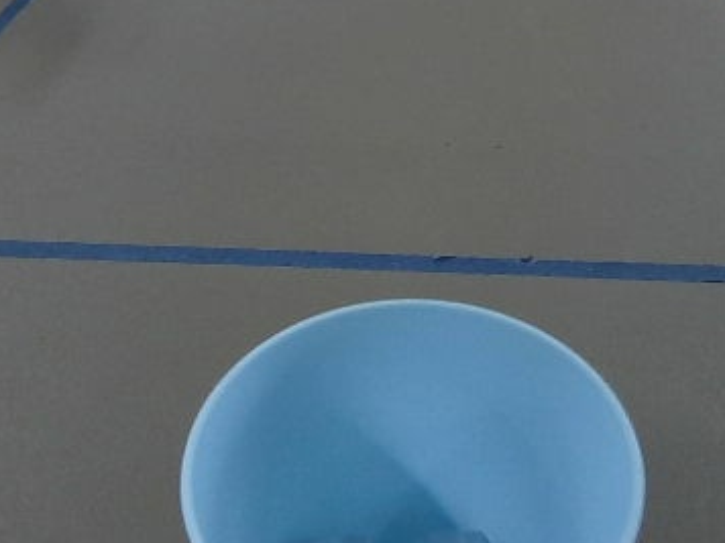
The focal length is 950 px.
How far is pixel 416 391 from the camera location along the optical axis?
197mm

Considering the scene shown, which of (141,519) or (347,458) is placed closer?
(347,458)

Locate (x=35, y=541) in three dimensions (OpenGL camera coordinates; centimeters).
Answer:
(-8.5, -7.0, -25.1)

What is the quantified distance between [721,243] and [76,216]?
24.3cm

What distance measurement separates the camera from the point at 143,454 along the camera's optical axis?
27.3 centimetres

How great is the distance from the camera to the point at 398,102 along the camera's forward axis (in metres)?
0.433

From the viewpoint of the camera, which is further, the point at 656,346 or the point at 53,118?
the point at 53,118

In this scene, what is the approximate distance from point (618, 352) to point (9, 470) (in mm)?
185

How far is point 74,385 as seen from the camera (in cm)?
29.5

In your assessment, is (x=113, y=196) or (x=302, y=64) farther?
(x=302, y=64)

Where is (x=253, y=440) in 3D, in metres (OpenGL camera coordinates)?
(-0.020, -0.032, -0.181)

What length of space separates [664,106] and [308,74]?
0.168 meters

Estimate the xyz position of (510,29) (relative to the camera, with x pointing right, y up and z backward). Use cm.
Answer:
(7.8, 12.8, -49.4)

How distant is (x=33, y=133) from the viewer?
0.416 metres

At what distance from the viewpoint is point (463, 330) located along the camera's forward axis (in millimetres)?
187

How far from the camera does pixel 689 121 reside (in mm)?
415

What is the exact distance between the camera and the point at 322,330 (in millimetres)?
185

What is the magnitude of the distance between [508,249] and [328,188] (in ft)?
0.258

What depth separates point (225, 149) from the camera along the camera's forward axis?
0.403 meters

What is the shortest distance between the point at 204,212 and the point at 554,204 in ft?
0.445

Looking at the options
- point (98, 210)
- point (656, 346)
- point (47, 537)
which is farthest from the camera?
point (98, 210)

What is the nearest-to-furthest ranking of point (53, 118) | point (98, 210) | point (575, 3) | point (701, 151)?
point (98, 210) → point (701, 151) → point (53, 118) → point (575, 3)

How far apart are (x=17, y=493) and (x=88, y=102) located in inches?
8.82
